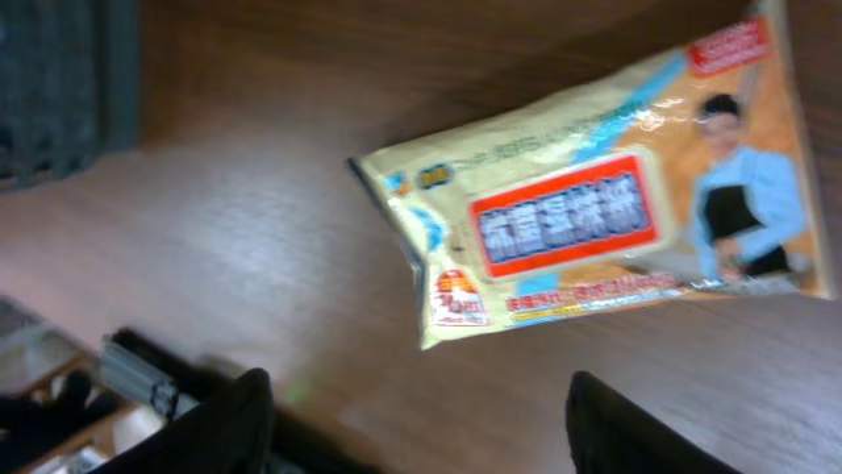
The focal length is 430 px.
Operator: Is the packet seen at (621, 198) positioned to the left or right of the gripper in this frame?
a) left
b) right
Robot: b
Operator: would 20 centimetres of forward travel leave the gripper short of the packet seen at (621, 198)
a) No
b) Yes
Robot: a
